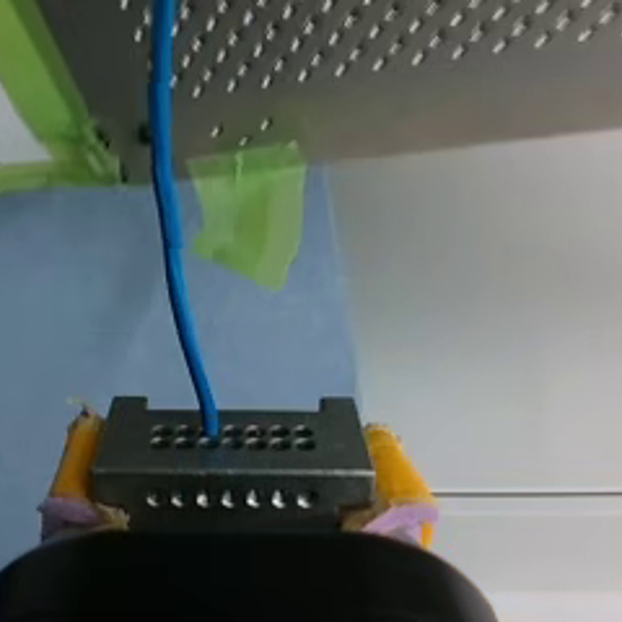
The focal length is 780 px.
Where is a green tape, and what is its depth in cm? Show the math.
Pixel: (250, 182)
Edge pixels: (246, 152), (254, 278)
Apparent size = sqrt((254 - 246)**2 + (278 - 152)**2) = 126 px
Physical size ~ 7.8 cm
Depth = focal length * physical size / apparent size = 780 * 7.8 / 126 = 48.3 cm
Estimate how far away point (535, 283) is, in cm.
68.6
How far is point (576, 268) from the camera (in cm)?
67.4
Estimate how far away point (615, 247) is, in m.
0.654
